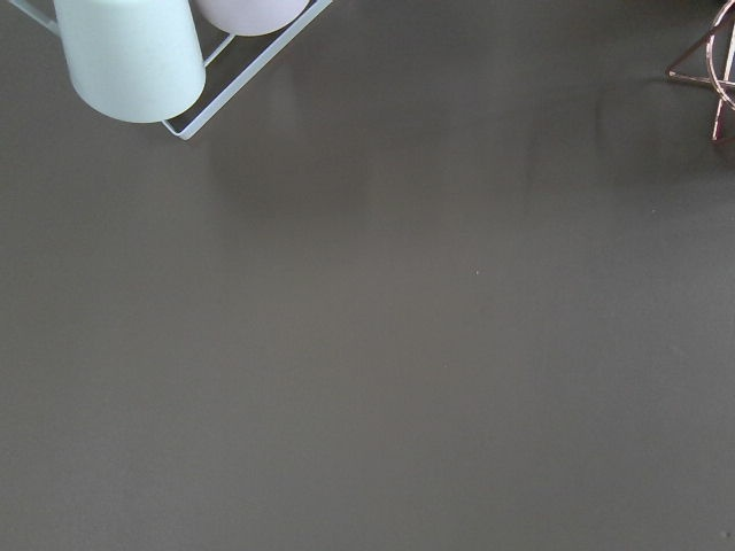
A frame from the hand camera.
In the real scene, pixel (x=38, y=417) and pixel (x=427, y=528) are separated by 30.9 cm, point to point.
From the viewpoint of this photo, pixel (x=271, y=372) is 40.0 cm away.
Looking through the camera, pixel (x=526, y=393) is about 38.7 cm away.
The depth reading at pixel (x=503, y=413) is 38.8 cm.
